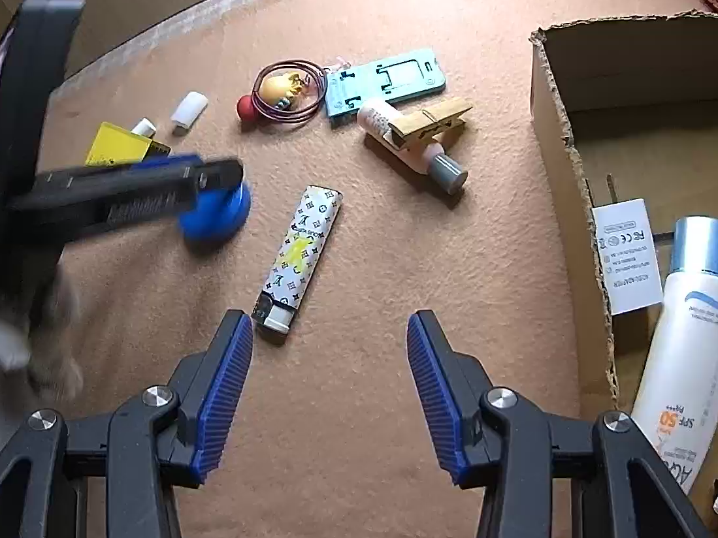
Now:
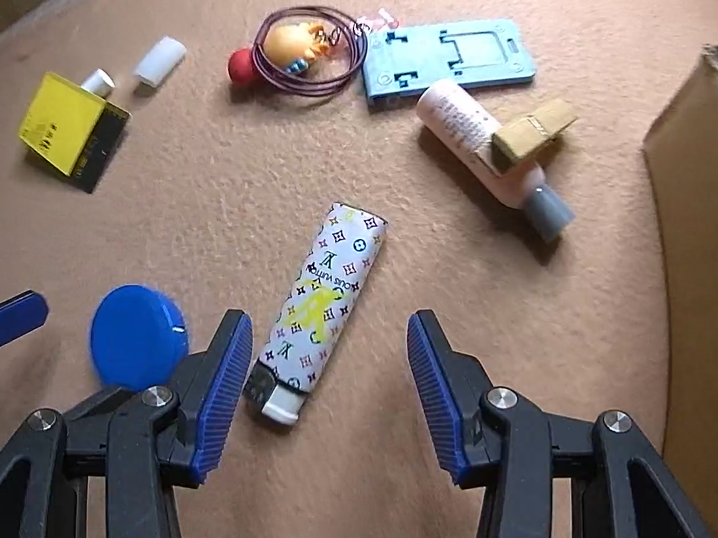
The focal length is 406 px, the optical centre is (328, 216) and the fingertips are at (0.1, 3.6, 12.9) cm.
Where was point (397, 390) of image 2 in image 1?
[356, 304]
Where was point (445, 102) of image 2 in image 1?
[372, 111]
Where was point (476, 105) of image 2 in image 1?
[393, 110]
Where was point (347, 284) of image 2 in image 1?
[316, 233]
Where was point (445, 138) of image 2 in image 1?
[376, 136]
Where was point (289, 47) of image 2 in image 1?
[275, 91]
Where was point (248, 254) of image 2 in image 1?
[256, 228]
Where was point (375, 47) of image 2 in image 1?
[333, 83]
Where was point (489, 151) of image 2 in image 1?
[391, 135]
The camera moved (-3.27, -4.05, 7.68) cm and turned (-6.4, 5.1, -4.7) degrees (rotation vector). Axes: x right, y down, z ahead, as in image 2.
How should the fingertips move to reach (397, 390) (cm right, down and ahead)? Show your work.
In image 1: (356, 304)
Lens distortion: too large to triangulate
Depth ≈ 13.6 cm
Right of the camera ≈ 2.5 cm
Down from the camera ≈ 6.3 cm
From the fingertips = (right, down, depth) − fingertips = (2.5, 6.3, 13.6) − (0.1, 3.6, 12.9) = (2.4, 2.7, 0.7) cm
Between the fingers? no
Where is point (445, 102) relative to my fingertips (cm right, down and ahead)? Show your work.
In image 1: (372, 111)
Lens distortion: small
Without the rotation = (372, 111) rotated by (6.4, -5.1, 4.7) degrees = (347, 65)
Shift in x = 347 − 445 = -98 px
Pixels from centre = 347 − 328 = 19 px
Depth = (focal length × move right − pixels from centre × move ahead) ÷ shift = (406 × (-3.27) − 19 × 7.68) ÷ (-98) = (-1327.62 − 145.92) ÷ (-98) = -1473.54 ÷ (-98) = 15.0 cm
Right of the camera ≈ 4.6 cm
Down from the camera ≈ -4.5 cm
From the fingertips = (right, down, depth) − fingertips = (4.6, -4.5, 15.0) − (0.1, 3.6, 12.9) = (4.5, -8.1, 2.1) cm
Between the fingers? no
